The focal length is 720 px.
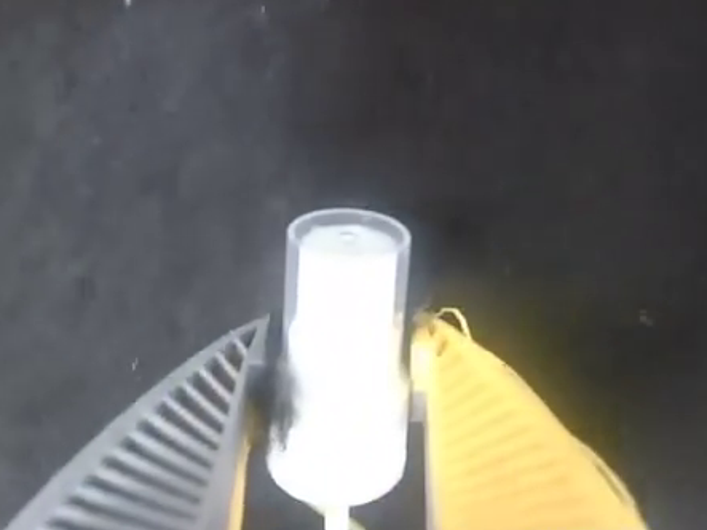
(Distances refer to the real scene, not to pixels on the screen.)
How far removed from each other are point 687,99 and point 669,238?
28 mm

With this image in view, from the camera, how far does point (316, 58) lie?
0.126m

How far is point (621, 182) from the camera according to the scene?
5.35 inches

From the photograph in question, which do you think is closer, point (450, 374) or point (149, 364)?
point (450, 374)

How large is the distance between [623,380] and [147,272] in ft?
0.347

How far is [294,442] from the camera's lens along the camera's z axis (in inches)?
4.73

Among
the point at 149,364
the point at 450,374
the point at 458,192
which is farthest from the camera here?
the point at 149,364

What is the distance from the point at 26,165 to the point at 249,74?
48 mm

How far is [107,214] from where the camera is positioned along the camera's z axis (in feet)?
0.476

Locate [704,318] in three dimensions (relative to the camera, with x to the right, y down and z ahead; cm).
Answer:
(7.4, 1.1, 15.1)

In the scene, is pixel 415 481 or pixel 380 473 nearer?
pixel 380 473

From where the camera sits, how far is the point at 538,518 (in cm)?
8.7

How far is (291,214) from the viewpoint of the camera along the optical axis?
143 mm

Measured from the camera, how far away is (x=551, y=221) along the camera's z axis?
0.463ft

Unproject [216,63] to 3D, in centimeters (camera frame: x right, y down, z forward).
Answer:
(-2.4, -3.6, 12.8)

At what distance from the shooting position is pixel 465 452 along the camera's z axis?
100mm

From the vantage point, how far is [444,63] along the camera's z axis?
12.6 cm

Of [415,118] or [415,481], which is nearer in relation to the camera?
[415,118]

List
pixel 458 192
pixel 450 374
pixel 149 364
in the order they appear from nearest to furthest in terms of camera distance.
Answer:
pixel 450 374 → pixel 458 192 → pixel 149 364

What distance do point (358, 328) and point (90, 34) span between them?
2.74 inches

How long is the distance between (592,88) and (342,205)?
2.01 inches

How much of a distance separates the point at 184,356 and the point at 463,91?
84 millimetres

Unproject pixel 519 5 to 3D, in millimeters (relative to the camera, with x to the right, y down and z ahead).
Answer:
(28, -44, 120)
